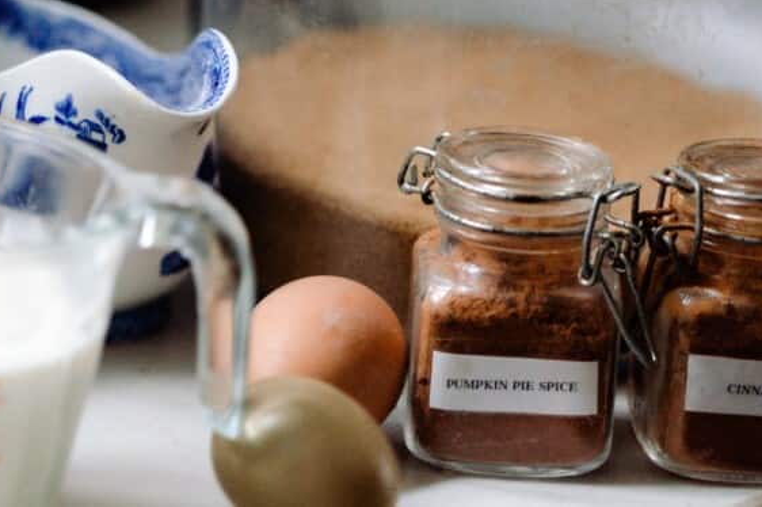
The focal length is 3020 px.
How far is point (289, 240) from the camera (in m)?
0.85
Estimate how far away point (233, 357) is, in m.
0.72
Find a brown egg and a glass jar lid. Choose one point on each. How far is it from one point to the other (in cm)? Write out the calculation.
Brown egg: pixel (331, 339), depth ~ 77.4 cm
Glass jar lid: pixel (510, 180), depth ~ 76.7 cm
Offset across the image ~ 6.1 cm
Depth offset = 77.4 - 76.7 = 0.7 cm
Total distance = sqrt(offset across the image**2 + depth offset**2) = sqrt(6.1**2 + 0.7**2) = 6.1 cm
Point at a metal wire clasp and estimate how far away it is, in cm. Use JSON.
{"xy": [618, 263], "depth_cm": 78.7}
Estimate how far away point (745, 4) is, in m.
0.84
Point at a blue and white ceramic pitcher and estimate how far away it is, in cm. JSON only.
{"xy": [63, 76], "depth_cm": 82.1}
